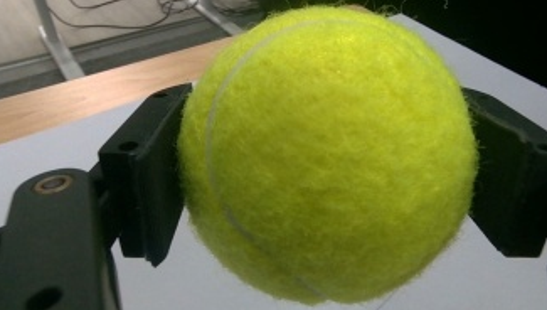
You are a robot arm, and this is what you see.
(1) From this vantage point, how far off is the spot at pixel (122, 10), in cm?
Solution: Depth: 200.7 cm.
(2) How far away does the spot at pixel (377, 246) sit from the point where this was shot, in cm?
Solution: Approximately 7.4 cm.
(3) How far into the scene is the spot at pixel (275, 5), counting from the camera, in cm?
Solution: The camera is 201.5 cm from the spot at pixel (275, 5).
(4) How far into the scene is the spot at pixel (398, 197), counting from the camera, in cm?
Solution: About 7.2 cm.
(5) Is the spot at pixel (207, 208) further back in the scene than the spot at pixel (83, 251)?
Solution: yep
(6) Depth reading at the spot at pixel (345, 179), in cm?
Solution: 7.1 cm or so.
(7) How far off is the spot at pixel (207, 208) from the spot at pixel (345, 179), in cm?
Solution: 3.3 cm
